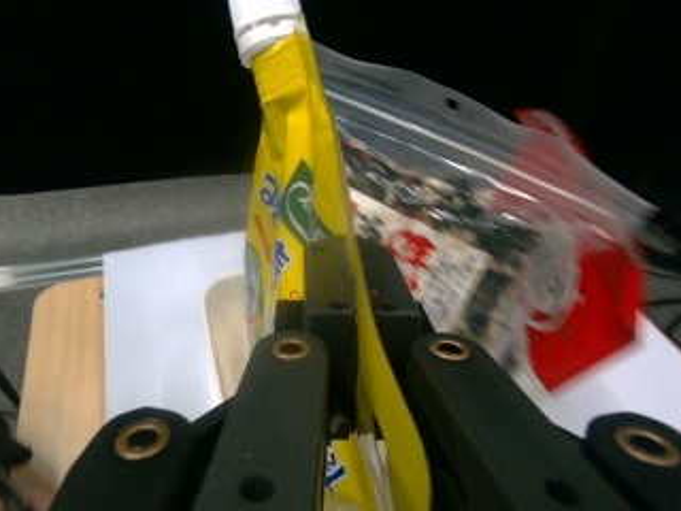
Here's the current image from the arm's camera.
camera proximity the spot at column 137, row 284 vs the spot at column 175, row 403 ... The spot at column 175, row 403
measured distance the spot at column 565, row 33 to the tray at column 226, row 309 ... 1.38 metres
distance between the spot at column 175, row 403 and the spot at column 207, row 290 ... 0.11 metres
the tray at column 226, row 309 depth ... 0.35 metres
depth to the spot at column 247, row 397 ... 0.06 metres
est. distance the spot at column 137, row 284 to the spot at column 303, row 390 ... 0.42 metres
